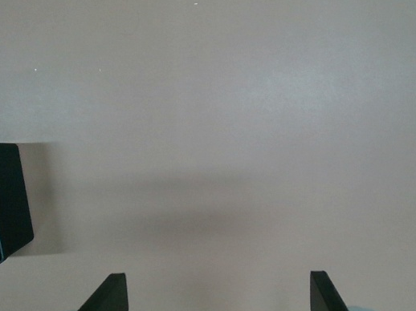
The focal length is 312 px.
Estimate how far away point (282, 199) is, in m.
0.669
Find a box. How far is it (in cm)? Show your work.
Pixel: (1, 204)
Opposite edges: (7, 143), (7, 257)
Apparent span = 257 - 143 = 114 px
Physical span ~ 22.8 cm
Distance from the camera = focal length * physical span / apparent span = 312 * 22.8 / 114 = 62.4 cm
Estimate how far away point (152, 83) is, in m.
0.648
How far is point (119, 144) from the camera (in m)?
0.667
